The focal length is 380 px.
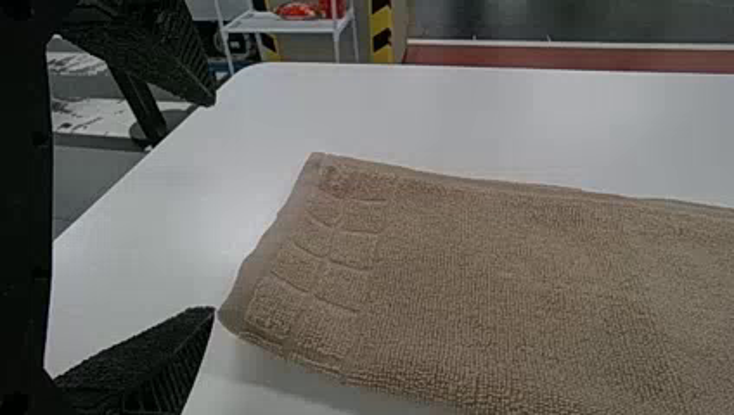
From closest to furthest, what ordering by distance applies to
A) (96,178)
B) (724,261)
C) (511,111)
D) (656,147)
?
(724,261), (656,147), (511,111), (96,178)

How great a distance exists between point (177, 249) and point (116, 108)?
259.9 cm

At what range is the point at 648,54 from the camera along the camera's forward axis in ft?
7.785

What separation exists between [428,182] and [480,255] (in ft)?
0.252

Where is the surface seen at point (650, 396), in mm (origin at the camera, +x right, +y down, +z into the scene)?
(129, 87, 169)

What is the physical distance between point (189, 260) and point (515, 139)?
0.906ft

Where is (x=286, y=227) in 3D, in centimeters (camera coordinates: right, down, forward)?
(-5.2, 1.4, 24.4)

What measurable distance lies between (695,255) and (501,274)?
11.9 centimetres

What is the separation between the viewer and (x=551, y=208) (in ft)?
0.857

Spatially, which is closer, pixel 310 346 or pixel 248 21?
pixel 310 346

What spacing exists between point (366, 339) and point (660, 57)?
297.7 centimetres

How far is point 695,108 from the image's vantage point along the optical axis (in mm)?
349

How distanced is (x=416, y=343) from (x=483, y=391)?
0.039m

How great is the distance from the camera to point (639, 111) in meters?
0.349

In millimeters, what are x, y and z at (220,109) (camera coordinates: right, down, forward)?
(-159, -105, 407)

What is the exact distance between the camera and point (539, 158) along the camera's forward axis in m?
0.306

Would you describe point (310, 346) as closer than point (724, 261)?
Yes

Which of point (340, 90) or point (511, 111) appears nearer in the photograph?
point (511, 111)

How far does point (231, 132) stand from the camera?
369mm

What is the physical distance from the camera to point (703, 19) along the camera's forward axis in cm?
278.9

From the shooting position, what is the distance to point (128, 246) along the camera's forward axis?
0.261 m

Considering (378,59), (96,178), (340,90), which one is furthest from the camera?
(378,59)

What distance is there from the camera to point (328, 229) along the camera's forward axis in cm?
25.8
